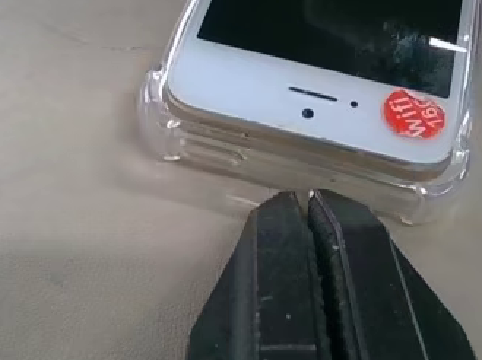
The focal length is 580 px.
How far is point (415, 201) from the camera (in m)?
0.107
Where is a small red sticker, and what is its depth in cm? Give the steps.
Position in the image: (415, 110)
Edge pixels: (383, 105), (443, 128)
Size in the image = sqrt((443 - 383)**2 + (128 - 105)**2) = 64 px
Physical size ~ 1.2 cm
Distance = focal length * physical size / size in the image = 580 * 1.2 / 64 = 10.9 cm
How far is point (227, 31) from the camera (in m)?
0.110
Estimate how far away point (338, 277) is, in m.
0.068
